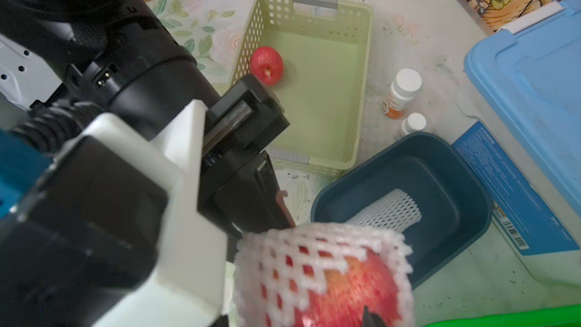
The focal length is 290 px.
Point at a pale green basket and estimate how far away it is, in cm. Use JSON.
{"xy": [318, 29], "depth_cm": 57.0}
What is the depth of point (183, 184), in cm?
8.5
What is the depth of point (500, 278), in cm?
44.3
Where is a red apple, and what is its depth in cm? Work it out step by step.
Location: (266, 60)
Endpoints: (253, 53), (281, 76)
Size in the image = sqrt((281 - 253)^2 + (76 - 53)^2) = 36 px
Actual size: about 6.1 cm
Depth = focal length * actual size / size in the image = 290 * 6.1 / 36 = 49.1 cm
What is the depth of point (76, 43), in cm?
13.3
